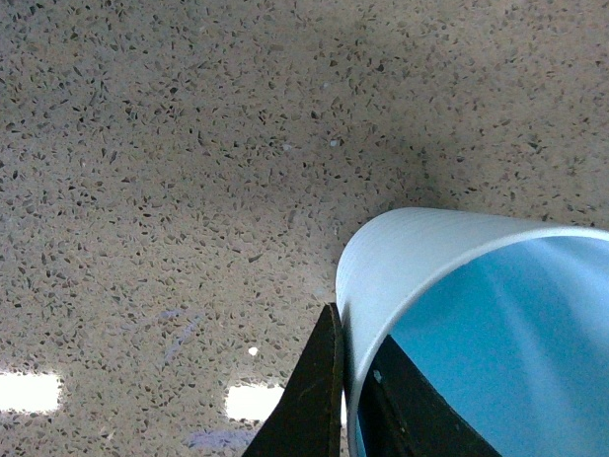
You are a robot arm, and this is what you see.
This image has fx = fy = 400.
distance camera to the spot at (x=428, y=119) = 15.8 centimeters
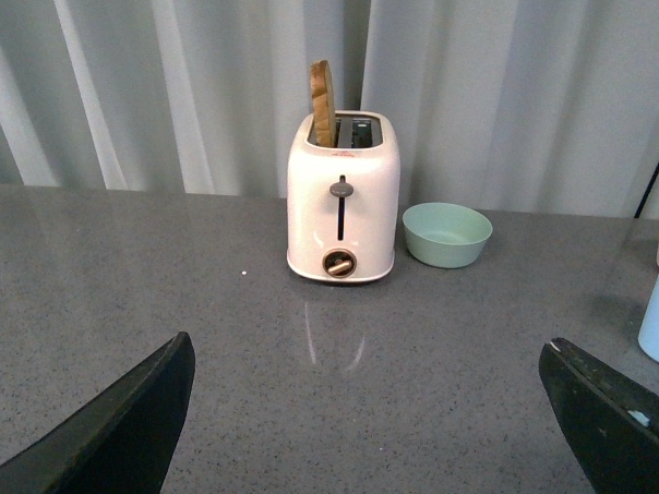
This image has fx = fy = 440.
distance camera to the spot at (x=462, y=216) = 65.2 centimeters
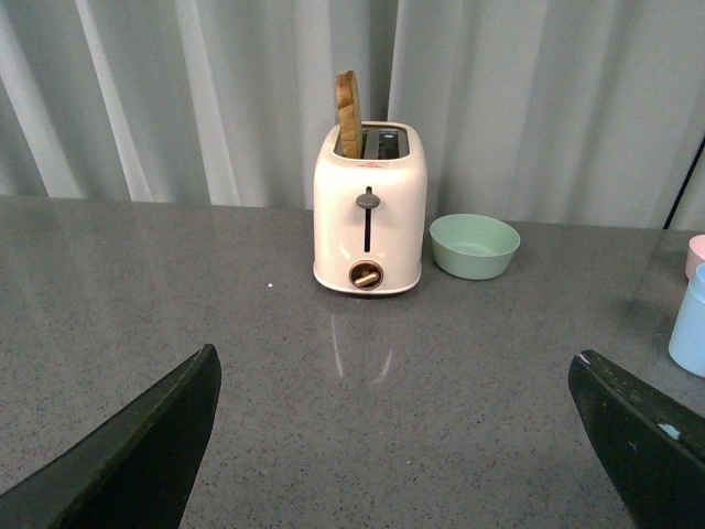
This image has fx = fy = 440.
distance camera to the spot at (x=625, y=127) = 64.9 centimeters
